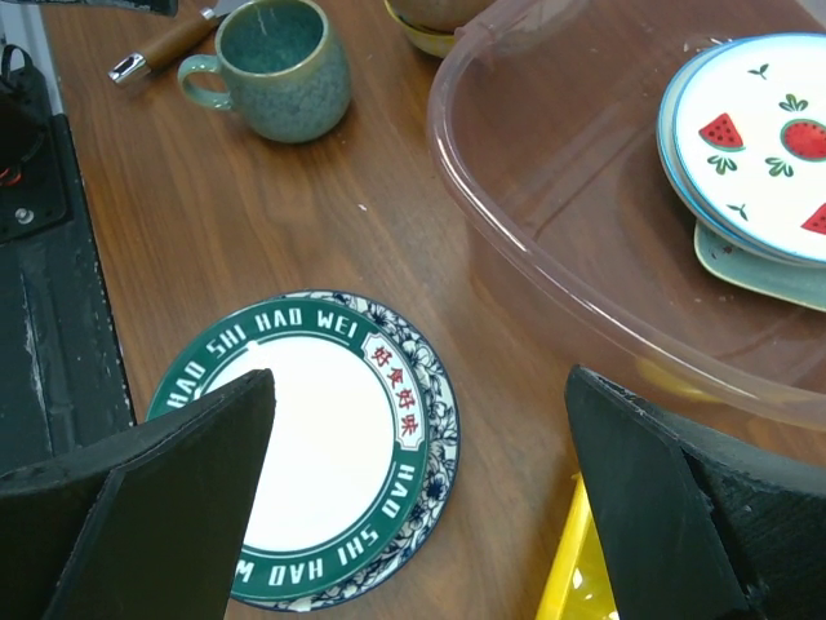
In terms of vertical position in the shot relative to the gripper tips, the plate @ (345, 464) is further down.
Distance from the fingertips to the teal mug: 0.426 meters.
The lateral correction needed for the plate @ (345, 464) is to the left.
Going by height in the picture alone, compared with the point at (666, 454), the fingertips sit higher.
